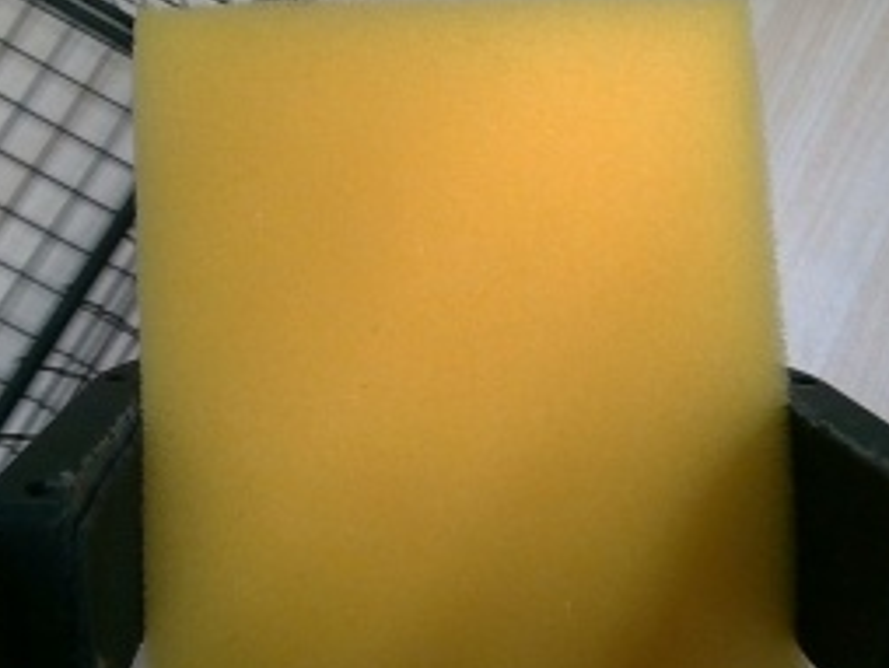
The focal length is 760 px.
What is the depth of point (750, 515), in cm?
7.8
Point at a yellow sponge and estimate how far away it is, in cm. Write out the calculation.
Pixel: (467, 491)
Opposite edges: (145, 395), (782, 379)
Span in the image = √((782 - 145)² + (395 - 379)²) = 637 px
Actual span ≈ 6.6 cm
Depth = focal length × actual span / span in the image = 760 × 6.6 / 637 = 7.9 cm
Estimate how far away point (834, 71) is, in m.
0.22
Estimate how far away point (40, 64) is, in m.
0.20
